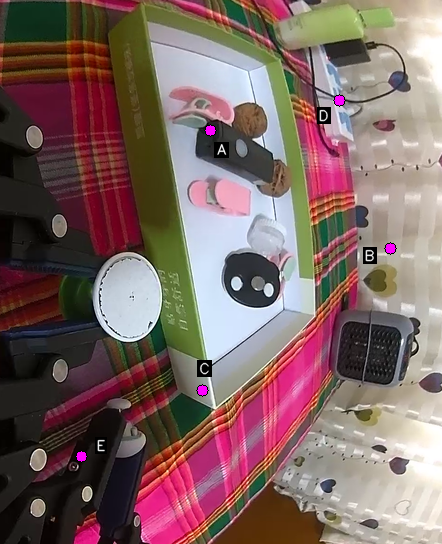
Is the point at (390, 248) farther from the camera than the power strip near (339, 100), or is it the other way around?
The point at (390, 248)
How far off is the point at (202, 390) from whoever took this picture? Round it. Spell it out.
Sixteen centimetres
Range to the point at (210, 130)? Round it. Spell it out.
Seventeen centimetres
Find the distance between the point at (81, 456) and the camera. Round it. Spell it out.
Nine centimetres
